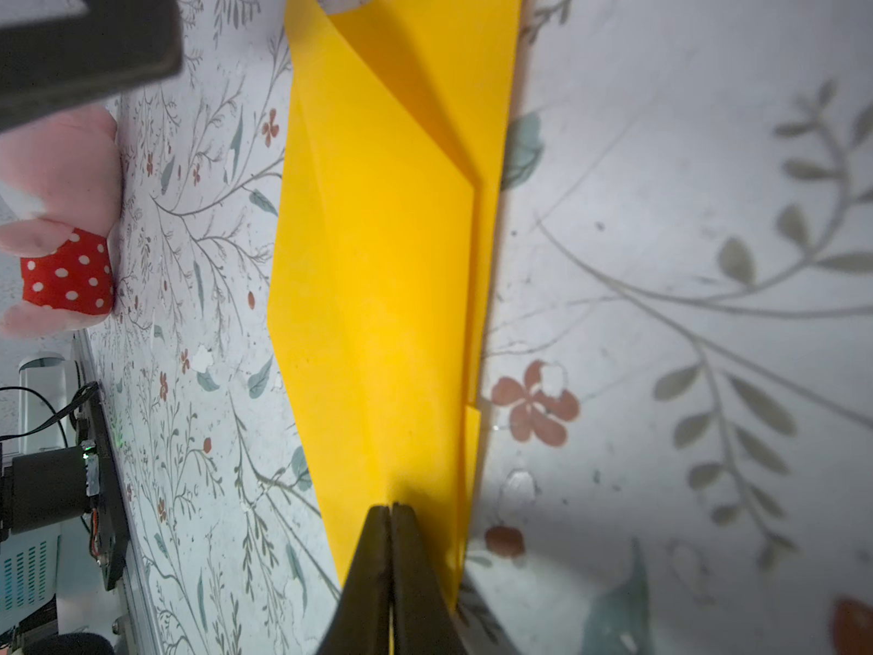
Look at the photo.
From the wrist cam's viewpoint, getting the tool on the pink-and-white plush toy at <52, 160> means going up.
Given the red dotted dress at <66, 278> and the paper at <398, 119>, the closer one to the gripper is the paper.
Relative to the gripper, the pink-and-white plush toy at <52, 160> is on the left.
Looking down the gripper's axis, the fingertips are behind the pink-and-white plush toy at <52, 160> by 25.5 centimeters.
